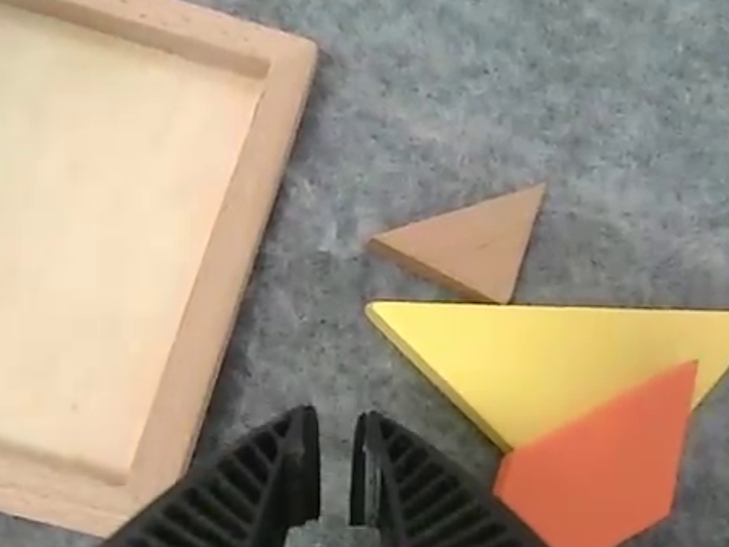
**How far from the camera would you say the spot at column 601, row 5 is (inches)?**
roughly 8 in

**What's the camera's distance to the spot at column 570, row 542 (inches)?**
roughly 6 in

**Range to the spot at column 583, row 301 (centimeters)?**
roughly 18 cm

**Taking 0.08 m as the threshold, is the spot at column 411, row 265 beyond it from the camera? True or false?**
true

